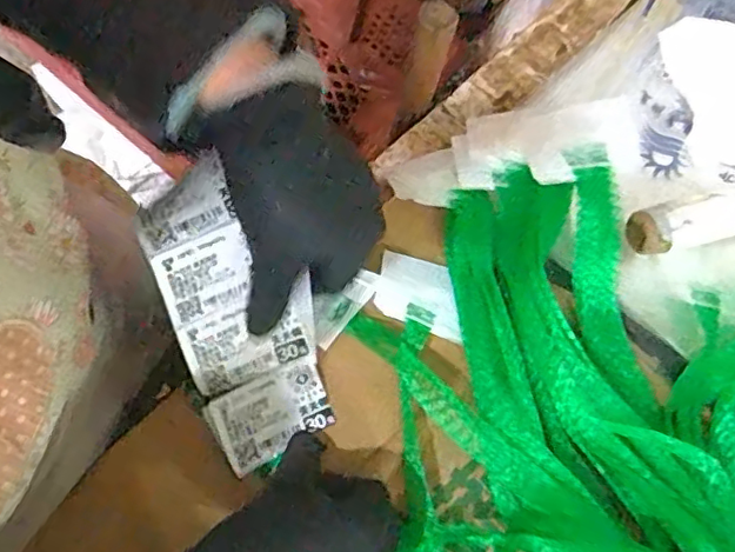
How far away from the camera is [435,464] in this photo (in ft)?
1.15

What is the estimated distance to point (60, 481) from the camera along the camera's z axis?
12.56 inches

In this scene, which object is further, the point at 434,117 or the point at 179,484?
the point at 434,117

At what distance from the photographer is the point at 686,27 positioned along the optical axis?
360mm

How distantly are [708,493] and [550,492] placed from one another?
0.07 meters

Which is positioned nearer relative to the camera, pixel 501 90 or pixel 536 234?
pixel 536 234

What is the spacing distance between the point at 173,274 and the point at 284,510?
13.5cm

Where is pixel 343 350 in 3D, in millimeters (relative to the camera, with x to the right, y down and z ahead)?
(-13, 40, 355)

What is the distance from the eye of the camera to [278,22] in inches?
11.00

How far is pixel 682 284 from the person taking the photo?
14.31 inches

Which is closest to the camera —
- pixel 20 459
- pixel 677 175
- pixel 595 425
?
pixel 20 459

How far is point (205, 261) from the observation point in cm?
31.2

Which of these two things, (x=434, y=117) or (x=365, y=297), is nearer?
(x=365, y=297)

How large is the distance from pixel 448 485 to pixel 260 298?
13.8 centimetres

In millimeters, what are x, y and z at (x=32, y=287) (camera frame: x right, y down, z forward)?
(-121, 4, 232)

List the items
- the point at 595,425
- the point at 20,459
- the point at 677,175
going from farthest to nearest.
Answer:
the point at 677,175 > the point at 595,425 > the point at 20,459

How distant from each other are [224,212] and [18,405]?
124mm

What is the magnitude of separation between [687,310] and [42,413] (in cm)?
31.7

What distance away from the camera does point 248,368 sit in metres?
0.34

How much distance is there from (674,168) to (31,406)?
357 millimetres

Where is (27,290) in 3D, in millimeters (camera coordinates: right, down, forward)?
(-121, 5, 230)

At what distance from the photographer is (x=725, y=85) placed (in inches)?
15.05

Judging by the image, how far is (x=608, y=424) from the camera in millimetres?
330
